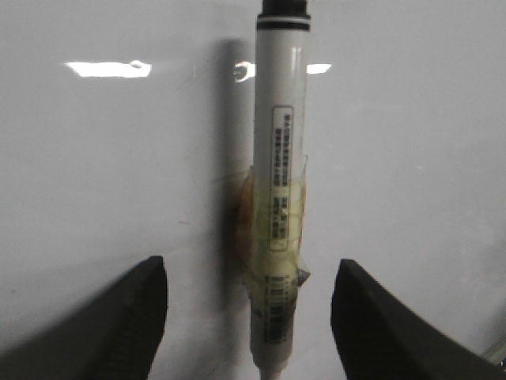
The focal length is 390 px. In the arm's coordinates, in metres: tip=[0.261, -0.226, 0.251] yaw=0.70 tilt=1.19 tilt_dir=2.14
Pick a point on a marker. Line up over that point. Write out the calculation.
Marker: at (281, 158)
Going straight down, the gripper lands at: (252, 285)
Error right in the image ≈ -0.006 m (as if seen from straight overhead; perspective puts the point's pixel right of the landing spot)
Error up in the image ≈ 0.015 m
Image right, in the arm's axes = (cos(yaw), sin(yaw)) = (cos(0.70), sin(0.70)) = (0.765, 0.644)
Image up, in the arm's axes = (-sin(yaw), cos(yaw)) = (-0.644, 0.765)
Move = error right * image right + error up * image up = -0.006 * (0.765, 0.644) + 0.015 * (-0.644, 0.765) = (-0.014, 0.008) m
Goal = tip + move = (0.261, -0.226) + (-0.014, 0.008) = (0.247, -0.218) m
Distance to move = sqrt((-0.014)^2 + 0.008^2) = 0.016 m
Lined up already (within 0.02 m)? 0.016 < 0.02, so yes
